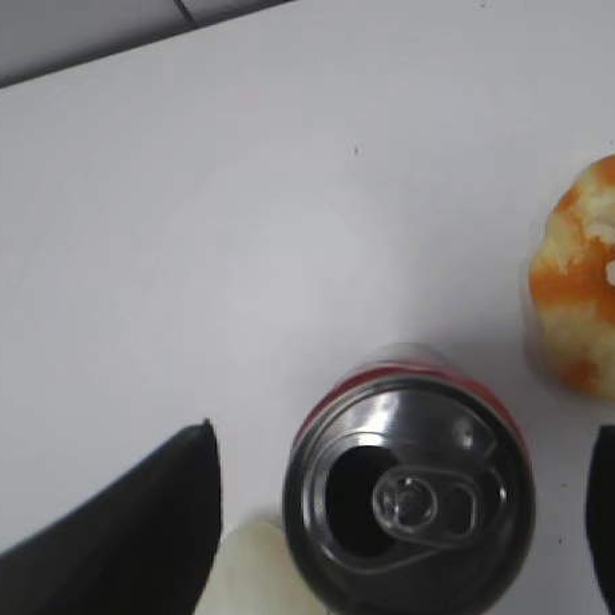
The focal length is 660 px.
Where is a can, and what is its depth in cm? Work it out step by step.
Position in the image: (409, 504)
Edge pixels: (317, 406), (502, 592)
Span in pixels = √((502 − 317)² + (592 − 406)²) = 262 px
Physical span ≈ 5.6 cm
Depth = focal length × physical span ÷ span in pixels = 660 × 5.6 ÷ 262 = 14.1 cm
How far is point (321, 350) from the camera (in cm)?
28.5
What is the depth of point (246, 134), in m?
0.29
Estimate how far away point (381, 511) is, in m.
0.14
